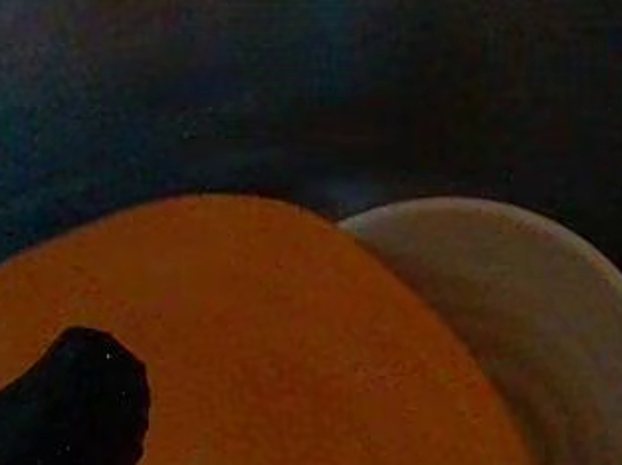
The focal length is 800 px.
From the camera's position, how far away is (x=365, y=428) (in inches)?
8.60

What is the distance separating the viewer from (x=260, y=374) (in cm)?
24.5

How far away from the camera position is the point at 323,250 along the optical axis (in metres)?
0.254

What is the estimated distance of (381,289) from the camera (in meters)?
0.239

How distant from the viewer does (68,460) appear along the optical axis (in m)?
0.079

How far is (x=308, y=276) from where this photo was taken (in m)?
0.252

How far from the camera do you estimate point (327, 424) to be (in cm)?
22.6

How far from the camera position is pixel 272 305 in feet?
0.832

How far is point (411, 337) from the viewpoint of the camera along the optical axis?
22.6 centimetres

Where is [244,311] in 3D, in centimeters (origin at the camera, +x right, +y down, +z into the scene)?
(-2.1, 2.6, 25.7)
